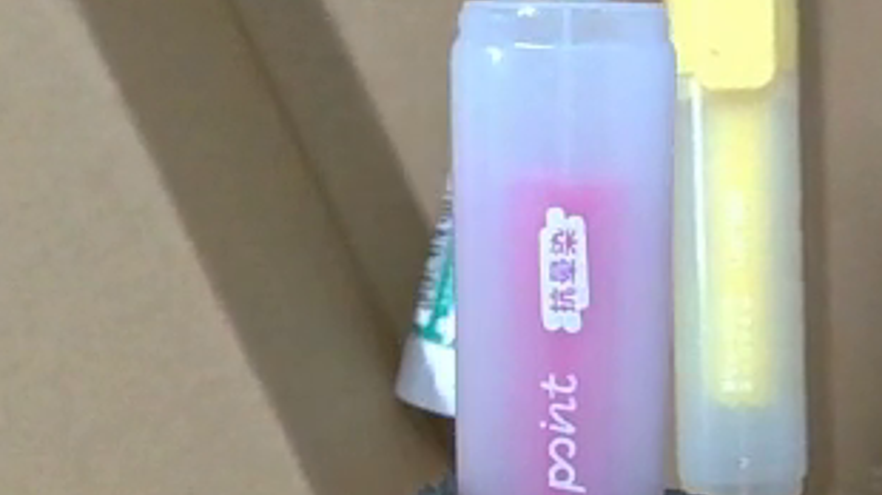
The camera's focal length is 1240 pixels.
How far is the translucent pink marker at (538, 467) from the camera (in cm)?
13.3
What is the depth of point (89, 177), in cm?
18.0
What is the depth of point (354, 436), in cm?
20.1
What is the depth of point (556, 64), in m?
0.124
